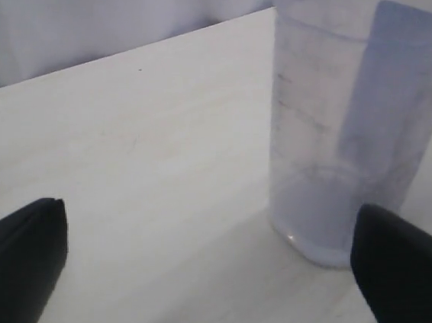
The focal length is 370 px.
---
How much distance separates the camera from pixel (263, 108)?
32.7 cm
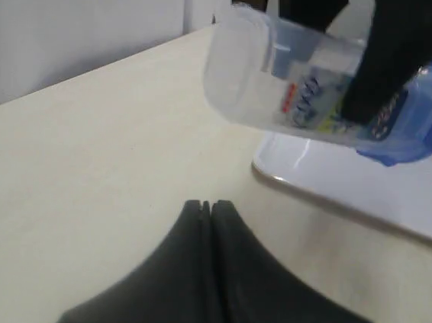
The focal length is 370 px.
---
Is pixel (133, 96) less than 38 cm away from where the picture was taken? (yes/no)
no
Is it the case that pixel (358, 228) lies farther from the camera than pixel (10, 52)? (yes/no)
no
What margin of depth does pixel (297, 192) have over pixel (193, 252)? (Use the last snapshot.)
30.9 cm
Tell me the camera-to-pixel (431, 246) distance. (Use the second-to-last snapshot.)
9.1 cm
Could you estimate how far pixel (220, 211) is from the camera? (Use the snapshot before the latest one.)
23.7 cm
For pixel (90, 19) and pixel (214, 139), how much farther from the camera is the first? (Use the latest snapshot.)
9.1 cm
